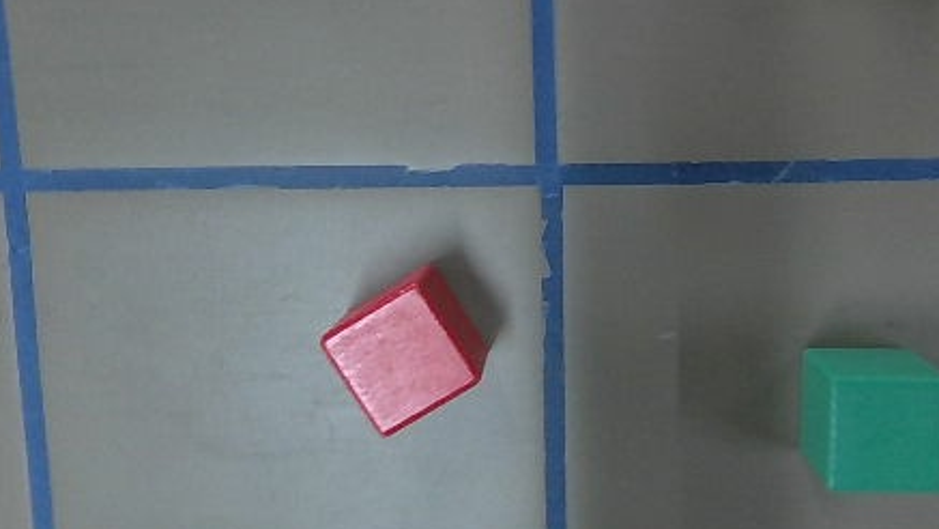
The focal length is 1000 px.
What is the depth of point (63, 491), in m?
0.466
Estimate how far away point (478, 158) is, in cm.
44.0
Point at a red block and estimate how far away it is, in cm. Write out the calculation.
Position in the image: (407, 351)
Edges: (373, 299), (442, 403)
Apparent span = sqrt((442 - 373)^2 + (403 - 299)^2) = 125 px
Physical span: about 5.1 cm
Distance = focal length * physical span / apparent span = 1000 * 5.1 / 125 = 40.8 cm
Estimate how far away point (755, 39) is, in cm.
43.1
